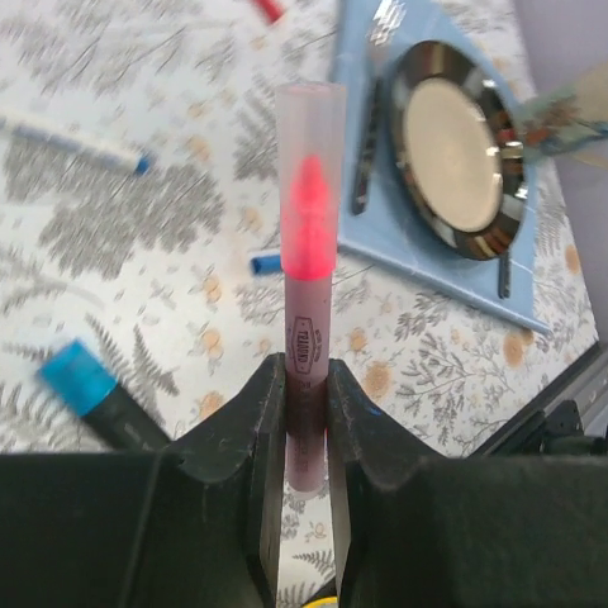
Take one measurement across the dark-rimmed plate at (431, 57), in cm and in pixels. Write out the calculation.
Actual span ≈ 22.0 cm
Opposite edges: (416, 45), (498, 255)
Apparent span = √((498 - 416)² + (255 - 45)²) = 225 px
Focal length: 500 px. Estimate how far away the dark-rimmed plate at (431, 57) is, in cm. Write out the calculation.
Distance from the camera = focal length · actual span / apparent span = 500 · 22.0 / 225 = 48.9 cm
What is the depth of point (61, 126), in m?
0.28
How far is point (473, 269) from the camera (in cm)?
52.1
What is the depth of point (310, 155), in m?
0.09
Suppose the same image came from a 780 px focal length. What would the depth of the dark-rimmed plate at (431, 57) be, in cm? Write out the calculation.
Distance from the camera = focal length · actual span / apparent span = 780 · 22.0 / 225 = 76.3 cm
